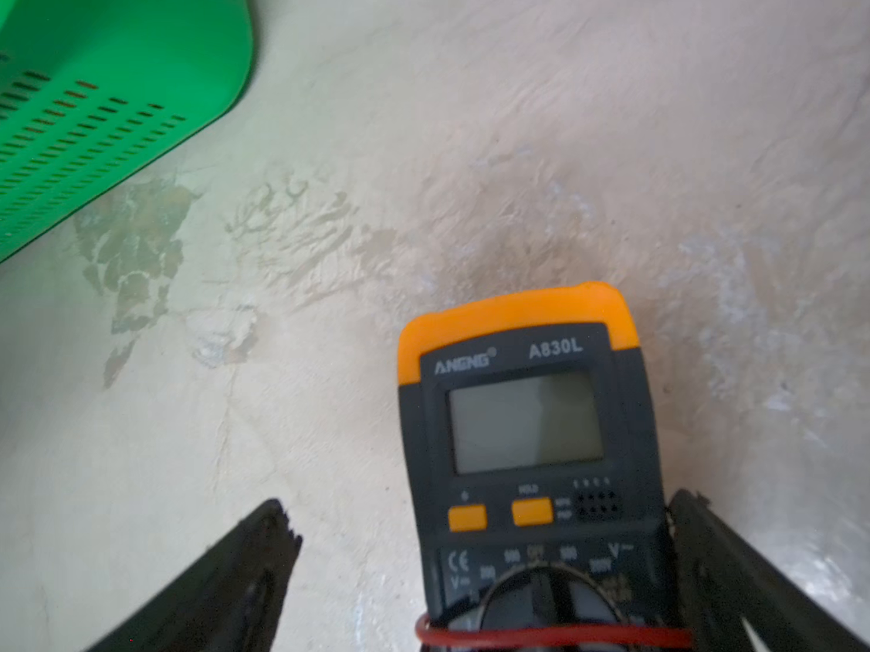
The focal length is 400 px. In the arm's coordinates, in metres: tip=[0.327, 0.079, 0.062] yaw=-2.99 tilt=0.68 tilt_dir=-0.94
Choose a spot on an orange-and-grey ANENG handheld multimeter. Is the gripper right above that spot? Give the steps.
Orange-and-grey ANENG handheld multimeter: pixel (527, 414)
Where the gripper would land: (481, 525)
Error right in the image ≈ 0.010 m
Error up in the image ≈ 0.024 m
Image right, in the arm's axes = (cos(yaw), sin(yaw)) = (cos(-2.99), sin(-2.99)) = (-0.989, -0.151)
Image up, in the arm's axes = (-sin(yaw), cos(yaw)) = (0.151, -0.989)
Move = error right × image right + error up × image up = 0.010 × (-0.989, -0.151) + 0.024 × (0.151, -0.989) = (-0.006, -0.025) m
Target = tip + move = (0.327, 0.079) + (-0.006, -0.025) = (0.321, 0.054) m
Length of the move = √((-0.006)² + (-0.025)²) = 0.026 m
Lined up (within 0.02 m)? 0.026 ≥ 0.02, so no
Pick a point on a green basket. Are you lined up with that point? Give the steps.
Green basket: pixel (88, 52)
Where the gripper would land: (481, 525)
Error right in the image ≈ -0.140 m
Error up in the image ≈ 0.136 m
Image right, in the arm's axes = (cos(yaw), sin(yaw)) = (cos(-2.99), sin(-2.99)) = (-0.989, -0.151)
Image up, in the arm's axes = (-sin(yaw), cos(yaw)) = (0.151, -0.989)
Move = error right × image right + error up × image up = -0.140 × (-0.989, -0.151) + 0.136 × (0.151, -0.989) = (0.159, -0.113) m
Target = tip + move = (0.327, 0.079) + (0.159, -0.113) = (0.486, -0.034) m
Length of the move = √(0.159² + (-0.113)²) = 0.195 m
Lined up (within 0.02 m)? 0.195 ≥ 0.02, so no
